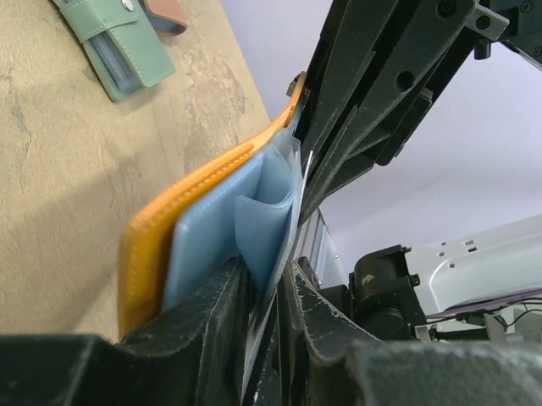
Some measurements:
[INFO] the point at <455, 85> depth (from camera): 57.0 cm
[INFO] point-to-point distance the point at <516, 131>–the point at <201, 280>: 63.7 cm
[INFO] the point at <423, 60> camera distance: 15.8 cm
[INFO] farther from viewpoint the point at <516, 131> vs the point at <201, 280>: the point at <516, 131>
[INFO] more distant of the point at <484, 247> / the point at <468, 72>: the point at <468, 72>
